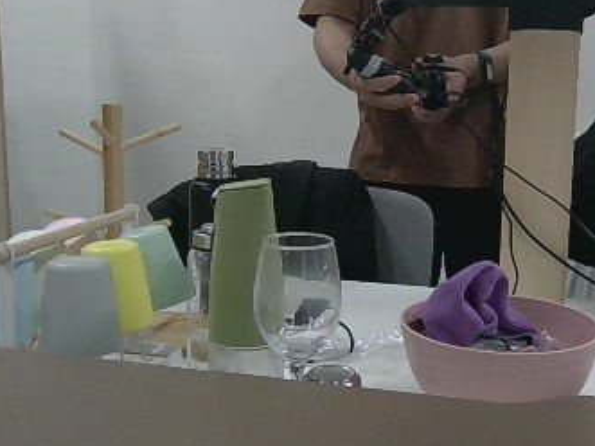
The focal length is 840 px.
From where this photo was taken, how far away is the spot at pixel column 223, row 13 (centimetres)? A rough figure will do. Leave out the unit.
264
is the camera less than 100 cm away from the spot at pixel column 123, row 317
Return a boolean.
True
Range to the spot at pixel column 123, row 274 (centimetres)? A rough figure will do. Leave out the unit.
83
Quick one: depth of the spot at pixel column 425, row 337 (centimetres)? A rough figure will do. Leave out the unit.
76
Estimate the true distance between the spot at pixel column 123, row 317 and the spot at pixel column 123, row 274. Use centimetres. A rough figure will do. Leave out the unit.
4
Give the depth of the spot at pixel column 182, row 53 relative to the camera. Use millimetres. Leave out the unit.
2696
